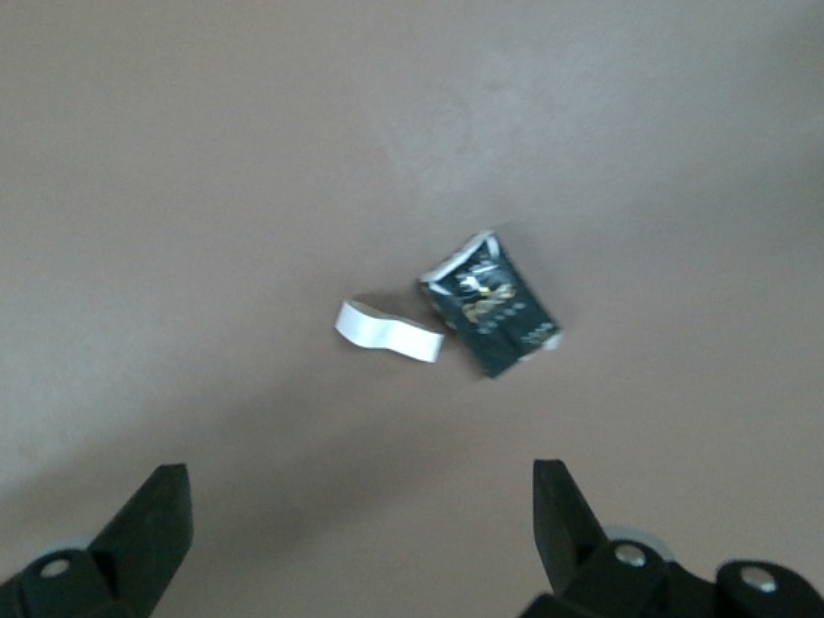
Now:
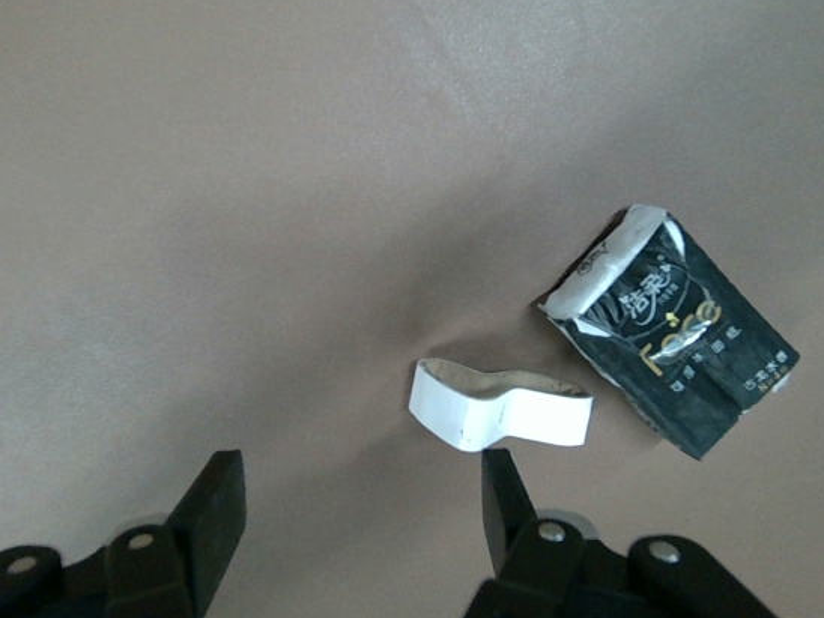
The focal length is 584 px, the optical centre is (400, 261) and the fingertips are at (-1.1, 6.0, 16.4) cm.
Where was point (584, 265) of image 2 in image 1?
[448, 258]
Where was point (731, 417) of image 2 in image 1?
[515, 357]
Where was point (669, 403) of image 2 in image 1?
[479, 341]
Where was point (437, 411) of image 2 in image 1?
[348, 323]
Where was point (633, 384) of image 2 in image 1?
[461, 327]
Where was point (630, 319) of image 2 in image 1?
[460, 287]
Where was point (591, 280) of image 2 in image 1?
[445, 264]
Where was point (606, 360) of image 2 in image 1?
[447, 311]
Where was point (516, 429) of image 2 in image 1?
[392, 345]
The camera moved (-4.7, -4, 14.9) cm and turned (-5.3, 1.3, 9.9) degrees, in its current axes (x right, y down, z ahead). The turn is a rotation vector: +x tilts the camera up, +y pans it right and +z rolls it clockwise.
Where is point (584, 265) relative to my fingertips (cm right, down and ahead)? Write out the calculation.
In image 1: (448, 258)
Lens distortion: small
Without the rotation = (448, 258) rotated by (5.3, -1.3, -9.9) degrees = (429, 197)
Shift in x = 429 − 584 = -155 px
Pixels from centre = 429 − 400 = 29 px
Depth = (focal length × move right − pixels from centre × move ahead) ÷ shift = (584 × (-4.7) − 29 × 14.9) ÷ (-155) = (-2744.8 − 432.1) ÷ (-155) = -3176.9 ÷ (-155) = 20.5 cm
Right of the camera = (x − centre x) × depth ÷ focal length = (584 − 400) × 20.5 ÷ 584 = 6.5 cm
Down from the camera = (y − centre y) × depth ÷ focal length = (265 − 261) × 20.5 ÷ 584 = 0.1 cm
Offset = (right, down, depth) − fingertips = (6.5, 0.1, 20.5) − (-1.1, 6.0, 16.4) = (7.6, -5.9, 4.1) cm
Would the fingertips close on that exact spot? no
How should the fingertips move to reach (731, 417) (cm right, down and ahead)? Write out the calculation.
In image 1: (515, 357)
Lens distortion: small
Without the rotation = (515, 357) rotated by (5.3, -1.3, -9.9) degrees = (510, 282)
Shift in x = 510 − 731 = -221 px
Pixels from centre = 510 − 400 = 110 px
Depth = (focal length × move right − pixels from centre × move ahead) ÷ shift = (584 × (-4.7) − 110 × 14.9) ÷ (-221) = (-2744.8 − 1639) ÷ (-221) = -4383.8 ÷ (-221) = 19.8 cm
Right of the camera = (x − centre x) × depth ÷ focal length = (731 − 400) × 19.8 ÷ 584 = 11.2 cm
Down from the camera = (y − centre y) × depth ÷ focal length = (417 − 261) × 19.8 ÷ 584 = 5.3 cm
Offset = (right, down, depth) − fingertips = (11.2, 5.3, 19.8) − (-1.1, 6.0, 16.4) = (12.3, -0.7, 3.4) cm
Would the fingertips close on that exact spot? no
